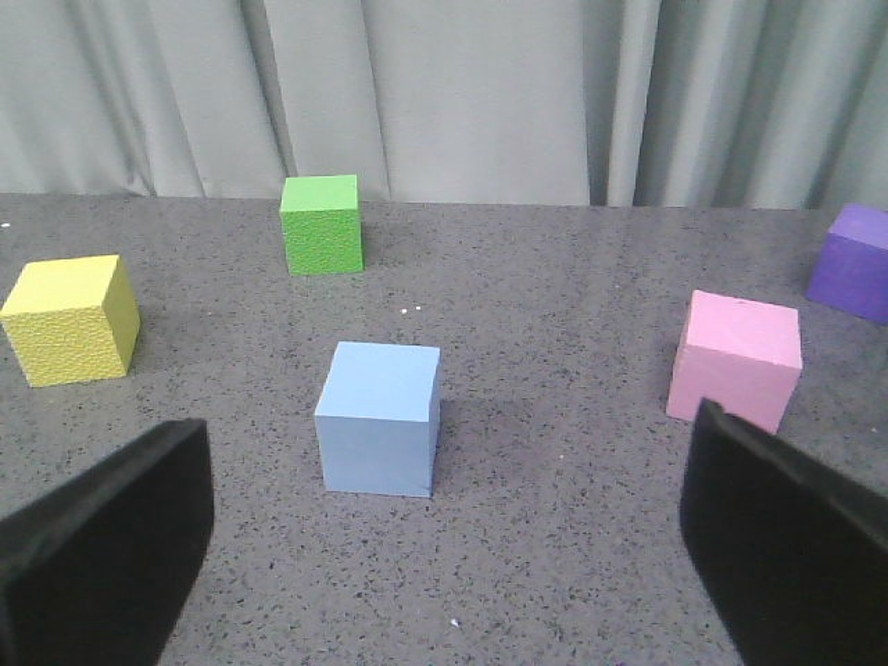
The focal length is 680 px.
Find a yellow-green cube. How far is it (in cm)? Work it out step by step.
Location: (70, 315)
Edges: (62, 260), (77, 381)
Size in pixels = √((77 - 62)² + (381 - 260)²) = 122 px
Actual size ≈ 8.4 cm
Depth = focal length · actual size / size in pixels = 680 · 8.4 / 122 = 46.8 cm
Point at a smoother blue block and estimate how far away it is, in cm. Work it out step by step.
Location: (378, 415)
Edges: (372, 492), (381, 344)
Size in pixels = √((381 - 372)² + (492 - 344)²) = 148 px
Actual size ≈ 8.3 cm
Depth = focal length · actual size / size in pixels = 680 · 8.3 / 148 = 38.1 cm
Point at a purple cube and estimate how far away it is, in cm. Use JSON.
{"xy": [849, 280], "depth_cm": 50.8}
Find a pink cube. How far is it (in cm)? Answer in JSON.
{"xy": [738, 360], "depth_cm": 39.0}
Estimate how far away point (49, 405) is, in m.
0.445
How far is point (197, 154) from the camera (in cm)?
65.0
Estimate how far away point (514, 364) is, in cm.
47.5
